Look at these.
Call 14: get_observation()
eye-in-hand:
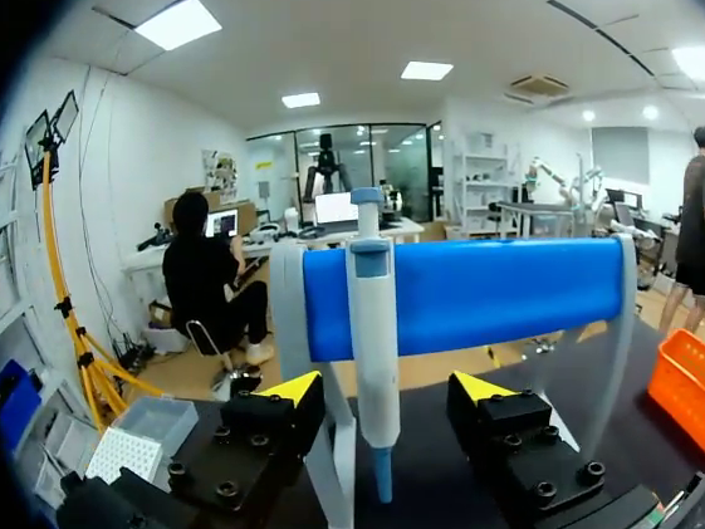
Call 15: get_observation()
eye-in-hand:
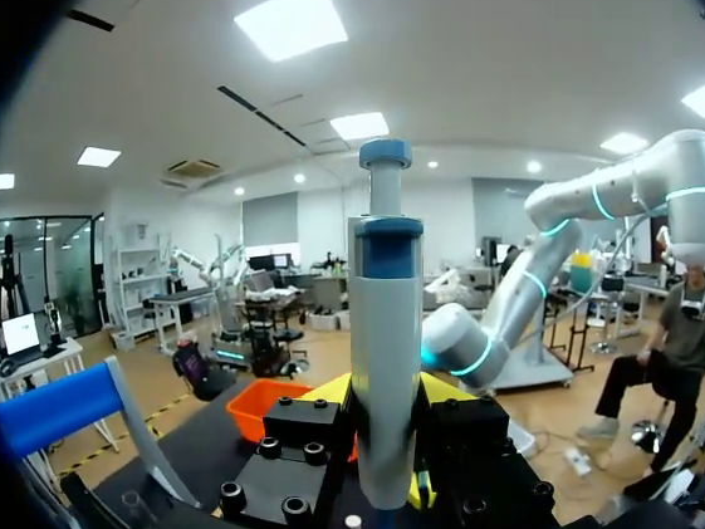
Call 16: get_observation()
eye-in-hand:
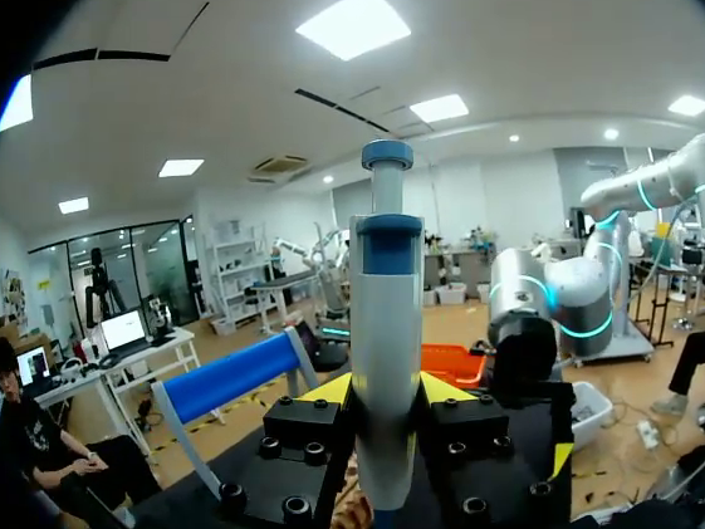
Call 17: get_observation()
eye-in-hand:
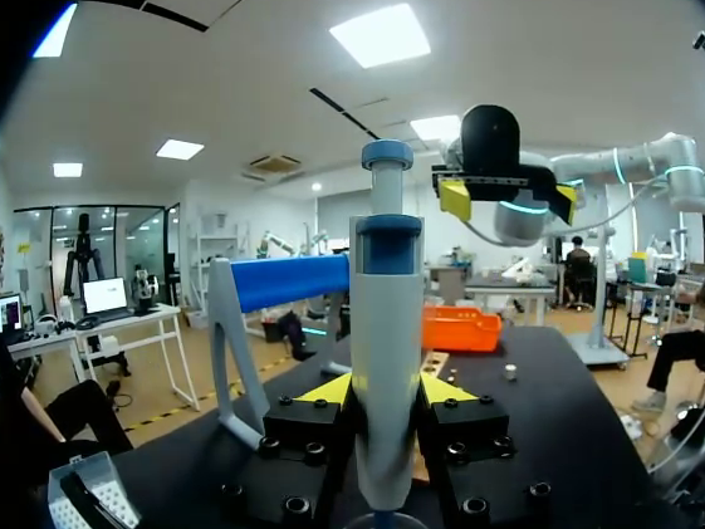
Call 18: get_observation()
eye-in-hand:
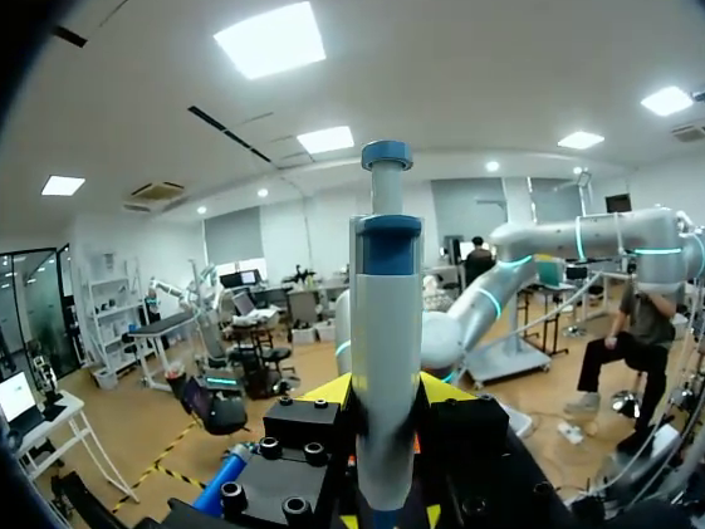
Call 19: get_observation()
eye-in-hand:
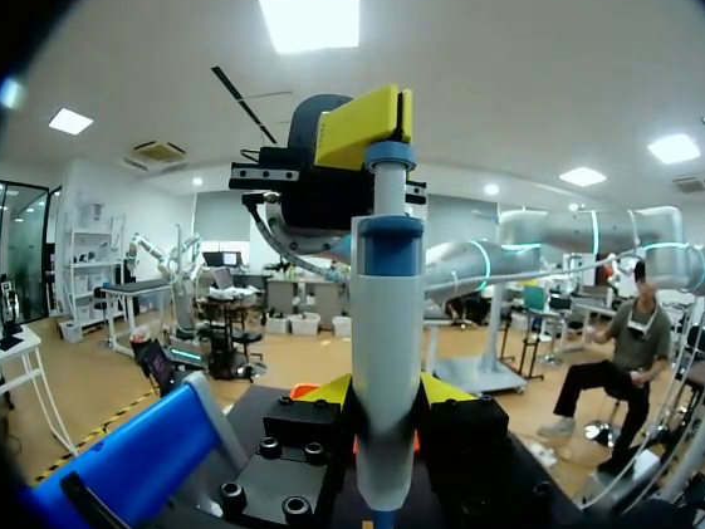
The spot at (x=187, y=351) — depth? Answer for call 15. Close to 4.8 feet.
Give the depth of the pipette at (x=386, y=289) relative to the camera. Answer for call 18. 0.3 feet, roughly.
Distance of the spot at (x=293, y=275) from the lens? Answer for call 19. Around 14.1 feet.
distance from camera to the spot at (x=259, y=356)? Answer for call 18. Around 8.2 feet.
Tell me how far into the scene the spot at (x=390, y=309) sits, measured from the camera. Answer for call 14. Its depth is about 0.4 feet.
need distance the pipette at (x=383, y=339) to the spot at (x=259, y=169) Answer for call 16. The distance is about 15.2 feet.
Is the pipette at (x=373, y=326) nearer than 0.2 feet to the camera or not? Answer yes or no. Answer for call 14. No.
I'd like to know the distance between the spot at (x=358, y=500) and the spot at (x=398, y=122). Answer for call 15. It's about 10.8 feet.
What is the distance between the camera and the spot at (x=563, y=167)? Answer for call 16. About 12.1 feet from the camera.
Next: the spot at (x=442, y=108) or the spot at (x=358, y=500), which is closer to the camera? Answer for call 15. Should be the spot at (x=358, y=500).
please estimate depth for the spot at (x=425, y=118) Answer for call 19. The spot at (x=425, y=118) sits about 8.1 feet away.
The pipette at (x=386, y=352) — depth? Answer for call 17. It's 0.3 feet away.
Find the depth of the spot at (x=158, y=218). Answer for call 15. About 13.1 feet from the camera.
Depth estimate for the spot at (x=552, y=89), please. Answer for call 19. I'd estimate 4.5 feet.
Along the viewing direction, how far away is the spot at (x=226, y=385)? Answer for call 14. The camera is 4.6 feet from the spot at (x=226, y=385).
